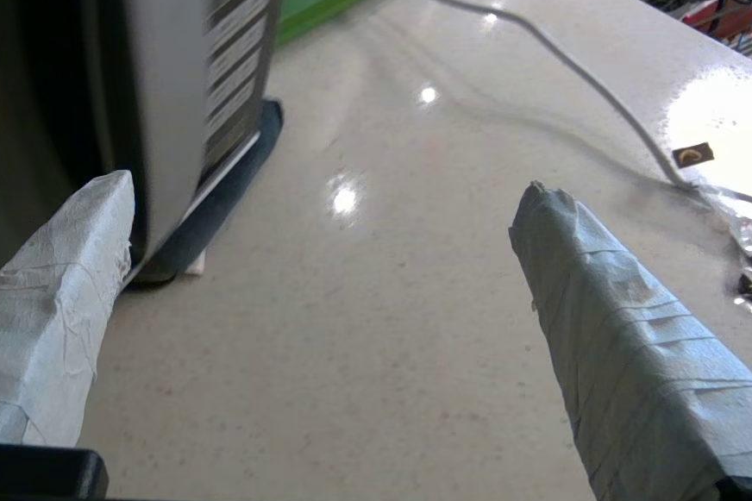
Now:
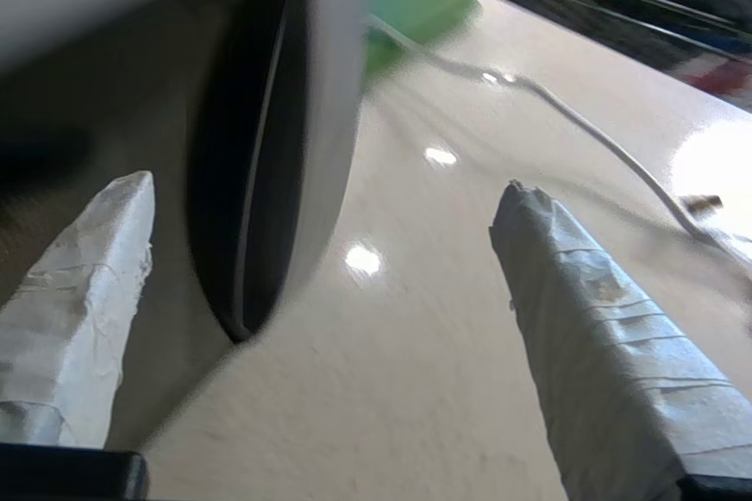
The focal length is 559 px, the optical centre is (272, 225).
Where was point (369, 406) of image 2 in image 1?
[329, 360]
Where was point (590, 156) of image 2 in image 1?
[579, 100]
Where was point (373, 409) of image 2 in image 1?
[333, 363]
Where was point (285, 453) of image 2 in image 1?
[237, 408]
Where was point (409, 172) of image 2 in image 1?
[385, 110]
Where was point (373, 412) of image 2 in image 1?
[333, 366]
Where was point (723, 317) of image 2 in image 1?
[699, 273]
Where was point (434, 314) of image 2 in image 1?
[403, 264]
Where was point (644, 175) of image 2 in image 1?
[637, 126]
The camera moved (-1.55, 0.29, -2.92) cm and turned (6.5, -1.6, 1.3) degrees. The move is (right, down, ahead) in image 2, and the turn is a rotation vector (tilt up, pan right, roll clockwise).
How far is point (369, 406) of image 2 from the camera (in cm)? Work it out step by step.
Match in image 1: (329, 360)
Lens distortion: small
Corrected for the turn = (329, 360) rotated by (-6.5, 1.6, -1.3) degrees = (351, 428)
Shift in y = 428 - 406 = 22 px
Pixels from centre = 428 - 225 = 203 px
Depth = (focal length * move down - pixels from centre * move ahead) / shift = (559 * 0.29 - 203 * (-2.92)) / 22 = (162.11 - (-592.76)) / 22 = 754.87 / 22 = 34.3 cm
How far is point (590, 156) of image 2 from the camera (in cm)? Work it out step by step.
Match in image 1: (579, 100)
Lens distortion: small
Corrected for the turn = (579, 100) rotated by (-6.5, 1.6, -1.3) degrees = (591, 157)
Shift in x = 591 - 590 = 1 px, too small to triangulate
Depth by eye ~ 52.6 cm
